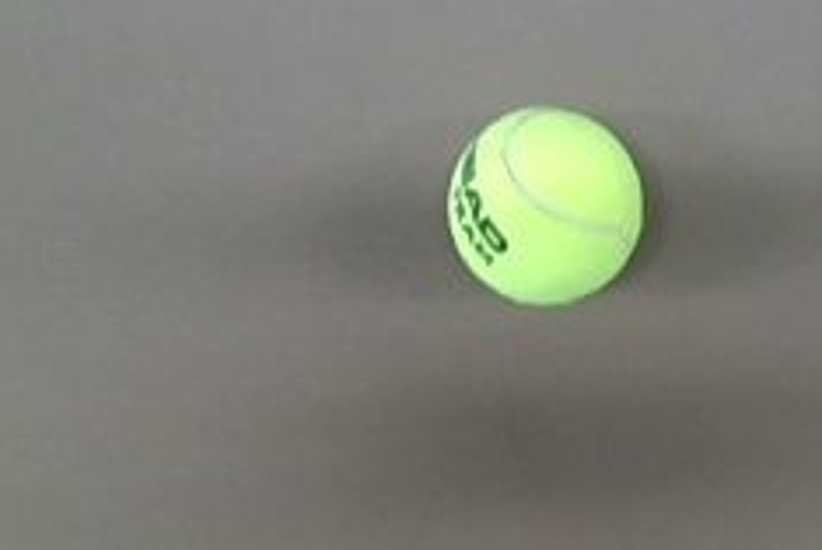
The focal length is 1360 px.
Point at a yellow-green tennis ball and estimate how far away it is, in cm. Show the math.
Pixel: (550, 201)
Edge pixels: (547, 110), (547, 303)
Apparent size = 303 - 110 = 193 px
Real size ≈ 6.3 cm
Depth = focal length · real size / apparent size = 1360 · 6.3 / 193 = 44.4 cm
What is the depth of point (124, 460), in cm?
51.9
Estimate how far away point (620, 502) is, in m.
0.515
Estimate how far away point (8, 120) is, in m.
0.495
